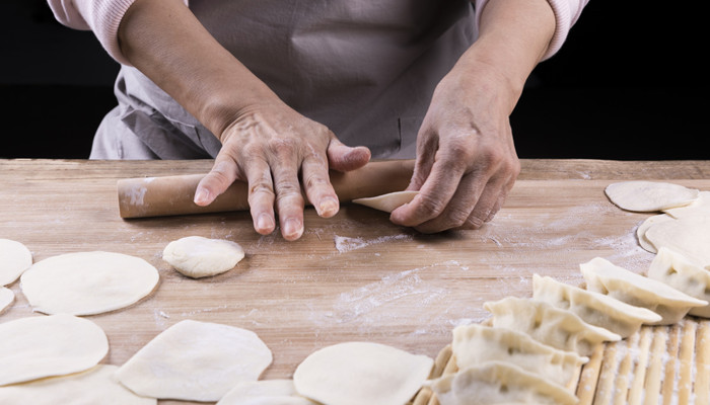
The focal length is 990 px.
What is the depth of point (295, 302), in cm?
65.0
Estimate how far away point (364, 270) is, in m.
0.688
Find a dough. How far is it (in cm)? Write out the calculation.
Location: (195, 362)
Opposite edges: (116, 375), (270, 350)
Span in pixels = √((270 - 116)² + (375 - 350)²) = 156 px
Physical span ≈ 9.3 cm
Distance from the camera = focal length · physical span / span in pixels = 990 · 9.3 / 156 = 59.0 cm
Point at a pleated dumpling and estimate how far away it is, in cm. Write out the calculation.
Location: (548, 324)
Opposite edges: (483, 305), (620, 339)
Span in pixels = √((620 - 483)² + (339 - 305)²) = 141 px
Physical span ≈ 8.4 cm
Distance from the camera = focal length · physical span / span in pixels = 990 · 8.4 / 141 = 59.0 cm
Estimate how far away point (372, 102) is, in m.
0.898
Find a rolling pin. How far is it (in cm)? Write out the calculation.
Location: (238, 192)
Opposite edges: (119, 200), (411, 176)
Span in pixels = √((411 - 119)² + (200 - 176)²) = 293 px
Physical span ≈ 22.2 cm
Distance from the camera = focal length · physical span / span in pixels = 990 · 22.2 / 293 = 75.0 cm
